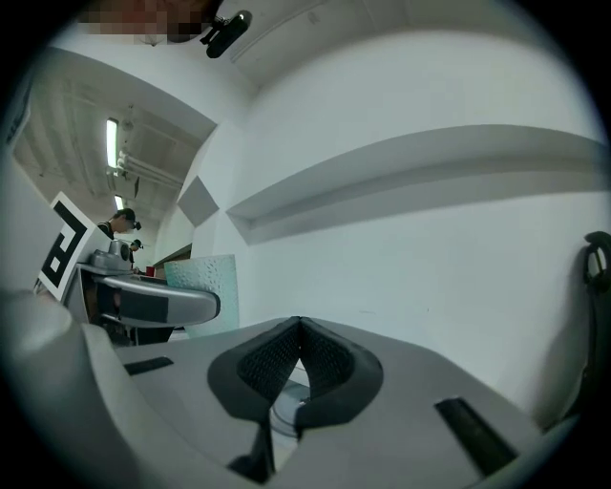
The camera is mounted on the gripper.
**Report the depth value at pixel (420,130).
1: 128 millimetres
2: 353 millimetres
3: 180 millimetres
4: 252 millimetres**
4

**pixel (279,215) further from lens than pixel (360,304)
1: Yes
2: No**
1

**What's the distance from my viewpoint to pixel (175,211)?
1: 1398 millimetres
2: 2821 millimetres
3: 984 millimetres
4: 1986 millimetres**
4

**How far is pixel (295,237) from where the picture was taken?
1: 938 millimetres
2: 595 millimetres**
2

**How far back from the lens is pixel (397,245)?
1: 387 millimetres
2: 181 millimetres**
1

**How far is pixel (397,245) from pixel (361,168)?
1: 2785 millimetres
2: 587 millimetres
3: 270 millimetres
4: 1279 millimetres**
3

**Please report the distance between the lens and pixel (361,168).
1: 95 millimetres
2: 881 millimetres
3: 200 millimetres
4: 420 millimetres**
4

